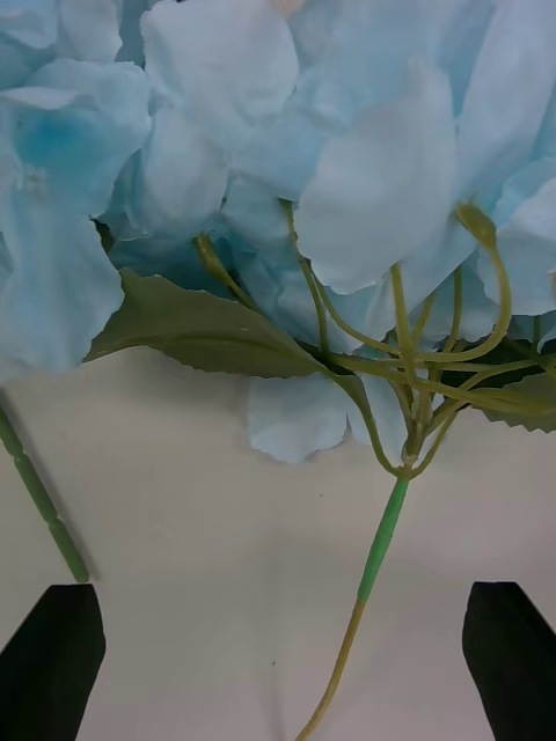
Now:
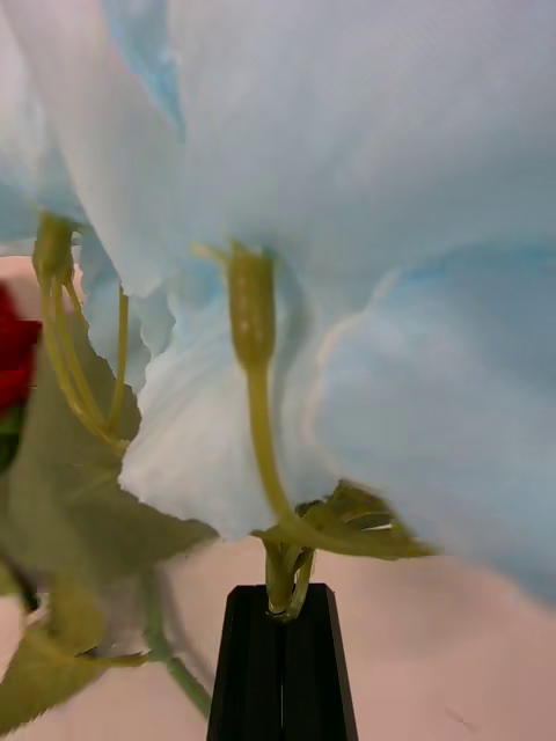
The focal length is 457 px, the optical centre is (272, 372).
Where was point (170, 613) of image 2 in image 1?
out of view
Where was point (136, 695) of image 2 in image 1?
out of view
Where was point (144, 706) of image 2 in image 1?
out of view
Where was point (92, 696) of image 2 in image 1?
out of view
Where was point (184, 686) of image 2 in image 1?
out of view
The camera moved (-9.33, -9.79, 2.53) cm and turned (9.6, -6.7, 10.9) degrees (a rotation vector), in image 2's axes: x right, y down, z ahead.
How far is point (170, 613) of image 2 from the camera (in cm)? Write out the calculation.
Same point in image 1: out of view, so can't triangulate
Depth by eye ~ 17.0 cm
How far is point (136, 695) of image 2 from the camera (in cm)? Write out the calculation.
Same point in image 1: out of view, so can't triangulate
Depth by eye ~ 17.8 cm
